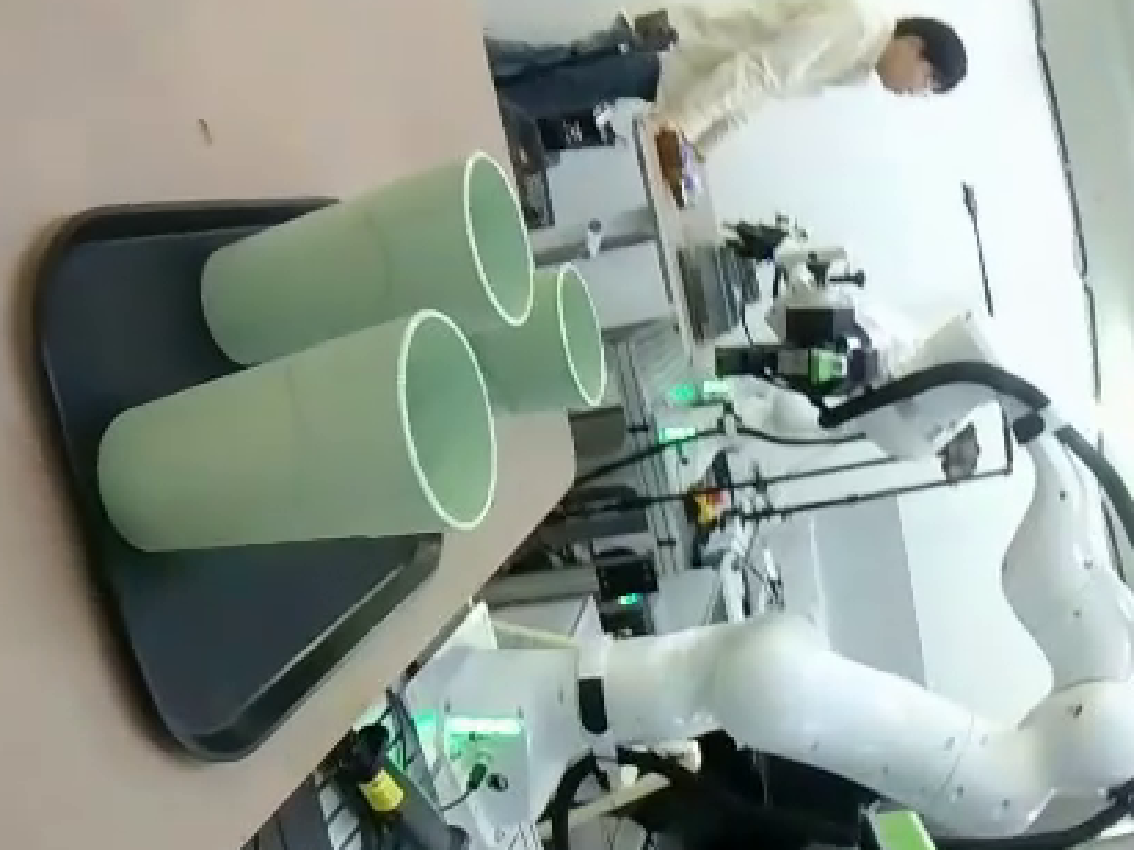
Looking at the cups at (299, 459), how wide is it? 2.8 inches
